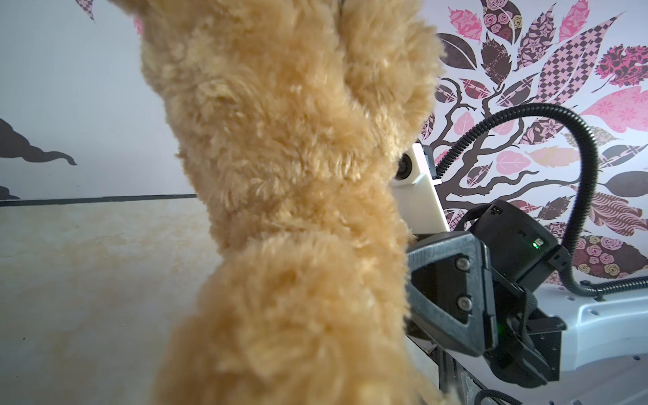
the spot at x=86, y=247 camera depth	34.4 cm
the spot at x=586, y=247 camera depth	53.4 cm
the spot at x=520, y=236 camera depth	20.0 cm
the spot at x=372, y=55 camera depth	7.1 cm
